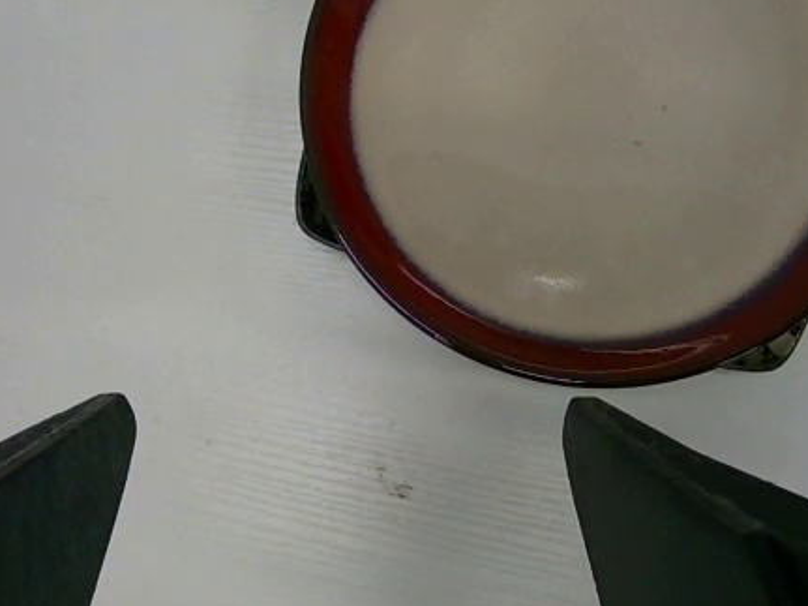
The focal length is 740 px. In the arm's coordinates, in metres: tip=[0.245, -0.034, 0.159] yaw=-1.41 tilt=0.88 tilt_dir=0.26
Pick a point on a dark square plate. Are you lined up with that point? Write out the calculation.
Dark square plate: pixel (315, 214)
Going straight down, the gripper lands at: (404, 363)
Offset right in the picture: about -0.031 m
Offset up in the picture: about 0.057 m
Picture right, in the arm's axes = (cos(yaw), sin(yaw)) = (cos(-1.41), sin(-1.41)) = (0.160, -0.987)
Picture up, in the arm's axes = (-sin(yaw), cos(yaw)) = (0.987, 0.160)
Move = offset right * picture right + offset up * picture up = -0.031 * (0.160, -0.987) + 0.057 * (0.987, 0.160) = (0.051, 0.040) m
Goal = tip + move = (0.245, -0.034) + (0.051, 0.040) = (0.296, 0.006) m
Length of the move = sqrt(0.051^2 + 0.040^2) = 0.065 m
Lined up (within 0.02 m)? 0.065 >= 0.02, so no
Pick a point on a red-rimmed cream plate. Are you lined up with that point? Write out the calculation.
Red-rimmed cream plate: pixel (608, 109)
Going straight down, the gripper lands at: (404, 363)
Offset right in the picture: about 0.074 m
Offset up in the picture: about 0.092 m
Picture right, in the arm's axes = (cos(yaw), sin(yaw)) = (cos(-1.41), sin(-1.41)) = (0.160, -0.987)
Picture up, in the arm's axes = (-sin(yaw), cos(yaw)) = (0.987, 0.160)
Move = offset right * picture right + offset up * picture up = 0.074 * (0.160, -0.987) + 0.092 * (0.987, 0.160) = (0.103, -0.058) m
Goal = tip + move = (0.245, -0.034) + (0.103, -0.058) = (0.348, -0.092) m
Length of the move = sqrt(0.103^2 + (-0.058)^2) = 0.118 m
Lined up (within 0.02 m)? 0.118 >= 0.02, so no
